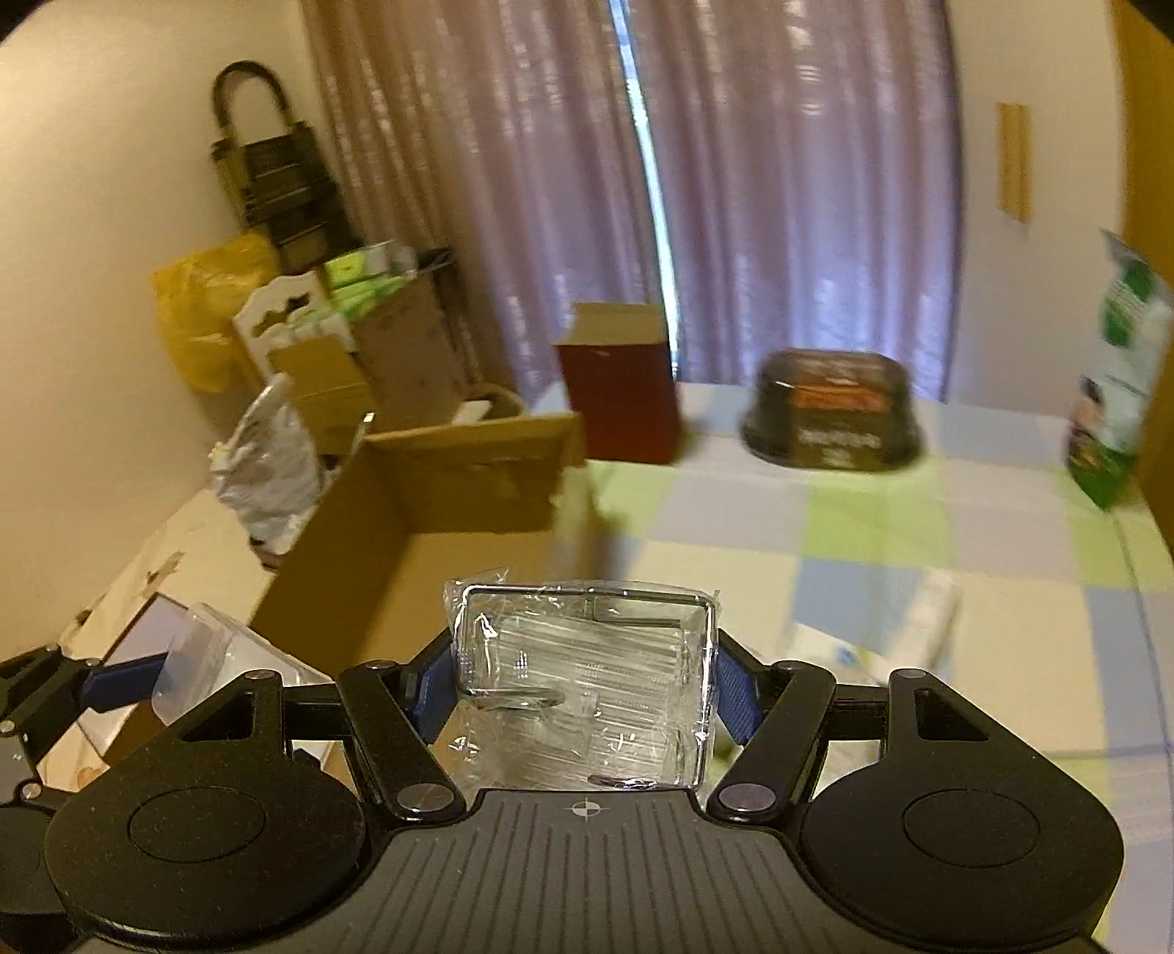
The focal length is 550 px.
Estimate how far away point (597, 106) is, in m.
1.162
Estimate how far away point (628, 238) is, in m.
1.413
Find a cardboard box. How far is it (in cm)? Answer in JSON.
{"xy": [613, 356], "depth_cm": 51.3}
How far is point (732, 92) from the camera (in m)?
1.041
